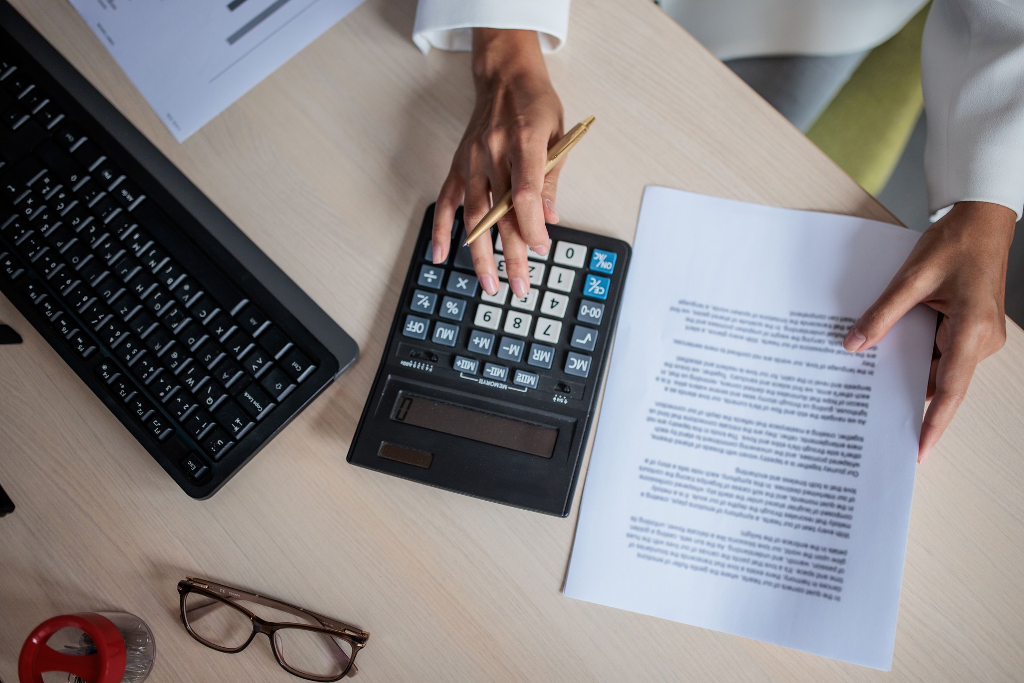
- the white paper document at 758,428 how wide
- Close to 21.5 centimetres.
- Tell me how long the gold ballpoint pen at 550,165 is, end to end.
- 12.4 centimetres or so.
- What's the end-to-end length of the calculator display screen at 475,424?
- 11.2 centimetres.
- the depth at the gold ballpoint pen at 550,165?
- Looks like 50.7 centimetres.
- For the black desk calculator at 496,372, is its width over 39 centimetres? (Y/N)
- N
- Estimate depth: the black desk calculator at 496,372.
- That's 50.6 centimetres.
